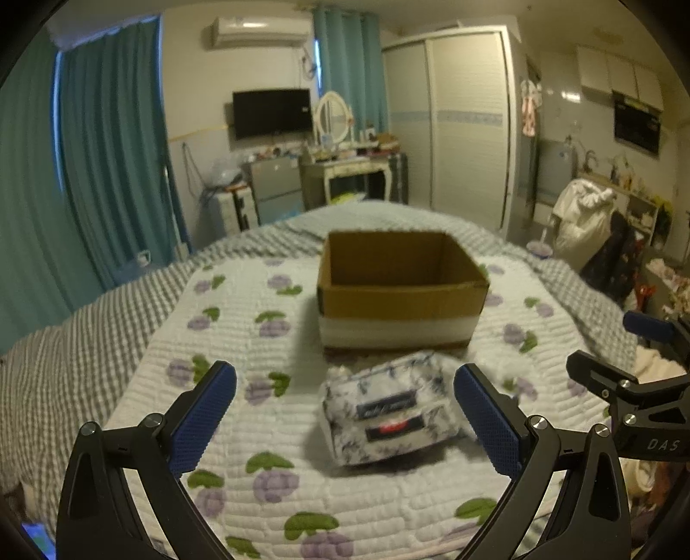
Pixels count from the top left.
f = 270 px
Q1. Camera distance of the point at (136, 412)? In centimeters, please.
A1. about 25.2 cm

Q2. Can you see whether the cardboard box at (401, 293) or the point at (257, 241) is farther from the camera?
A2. the point at (257, 241)

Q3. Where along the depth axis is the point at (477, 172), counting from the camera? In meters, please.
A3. about 2.031 m

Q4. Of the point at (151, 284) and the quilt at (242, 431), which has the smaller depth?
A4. the quilt at (242, 431)

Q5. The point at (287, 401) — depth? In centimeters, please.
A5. about 30.3 cm

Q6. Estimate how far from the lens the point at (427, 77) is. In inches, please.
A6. about 75.2 in

